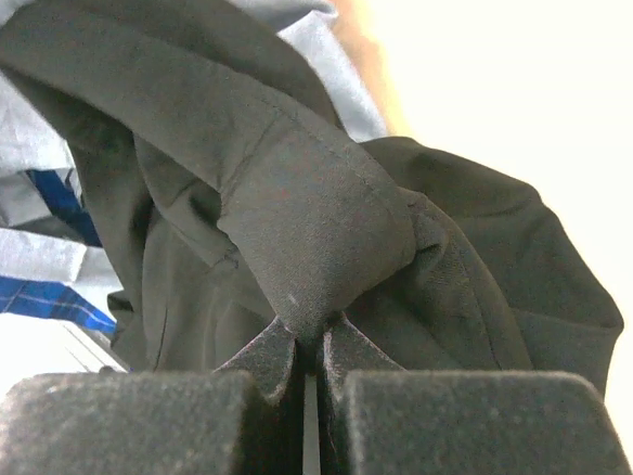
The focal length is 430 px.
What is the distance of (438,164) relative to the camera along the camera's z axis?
0.219 m

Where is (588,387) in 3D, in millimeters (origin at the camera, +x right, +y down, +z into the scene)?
(22, 12, 34)

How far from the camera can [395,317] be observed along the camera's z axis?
0.167 m

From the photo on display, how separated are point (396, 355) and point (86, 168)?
0.619 feet

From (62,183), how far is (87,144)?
0.508 feet

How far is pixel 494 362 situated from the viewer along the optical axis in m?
0.174

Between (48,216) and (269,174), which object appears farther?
(48,216)

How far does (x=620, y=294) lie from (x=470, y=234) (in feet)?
0.232

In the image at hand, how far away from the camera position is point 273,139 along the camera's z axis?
13.6 cm

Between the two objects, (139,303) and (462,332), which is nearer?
(462,332)

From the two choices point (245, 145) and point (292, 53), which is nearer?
point (245, 145)

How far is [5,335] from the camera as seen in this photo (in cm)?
61.4

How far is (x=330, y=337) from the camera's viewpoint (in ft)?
0.319

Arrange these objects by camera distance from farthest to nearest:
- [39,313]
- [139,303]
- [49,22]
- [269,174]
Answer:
[39,313] → [139,303] → [49,22] → [269,174]

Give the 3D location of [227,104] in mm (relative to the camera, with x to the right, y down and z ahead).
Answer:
(-30, -44, 143)

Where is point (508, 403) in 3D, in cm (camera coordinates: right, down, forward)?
(1.5, 1.3, 3.2)

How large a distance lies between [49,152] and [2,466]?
327 mm

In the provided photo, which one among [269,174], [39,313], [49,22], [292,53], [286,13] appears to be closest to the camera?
[269,174]

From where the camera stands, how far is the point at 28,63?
158 mm

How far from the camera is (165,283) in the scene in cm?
26.4

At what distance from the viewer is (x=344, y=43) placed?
0.297 meters

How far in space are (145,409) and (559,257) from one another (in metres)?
0.212

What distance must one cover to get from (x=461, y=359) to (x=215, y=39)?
0.169 metres
